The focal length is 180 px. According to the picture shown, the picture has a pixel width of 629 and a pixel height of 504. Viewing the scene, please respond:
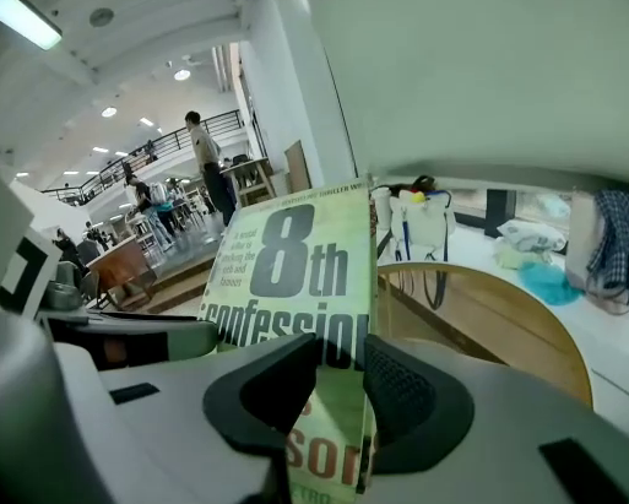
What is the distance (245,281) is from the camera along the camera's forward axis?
152 millimetres

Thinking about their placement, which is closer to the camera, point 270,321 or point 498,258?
point 270,321

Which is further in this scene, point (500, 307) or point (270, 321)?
point (500, 307)

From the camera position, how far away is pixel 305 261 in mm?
136

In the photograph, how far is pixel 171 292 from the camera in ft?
5.871

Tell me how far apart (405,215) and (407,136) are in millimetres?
400

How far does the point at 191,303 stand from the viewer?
1674mm

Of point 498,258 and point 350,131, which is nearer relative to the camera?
point 498,258

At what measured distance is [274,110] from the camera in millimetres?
1736

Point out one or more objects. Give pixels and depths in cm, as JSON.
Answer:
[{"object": "book", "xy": [294, 263], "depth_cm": 14.0}]

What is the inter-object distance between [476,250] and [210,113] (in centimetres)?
891.0

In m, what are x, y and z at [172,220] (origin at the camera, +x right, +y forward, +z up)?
(-3.509, 3.980, 0.749)

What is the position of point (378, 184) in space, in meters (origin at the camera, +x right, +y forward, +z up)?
(0.363, 0.984, 0.390)

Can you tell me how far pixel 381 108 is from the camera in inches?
29.10

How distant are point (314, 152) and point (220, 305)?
49.59 inches

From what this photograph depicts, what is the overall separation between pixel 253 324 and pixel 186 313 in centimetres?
191.4

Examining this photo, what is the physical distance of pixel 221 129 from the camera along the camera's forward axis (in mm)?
6335

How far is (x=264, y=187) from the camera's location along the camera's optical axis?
2.342m
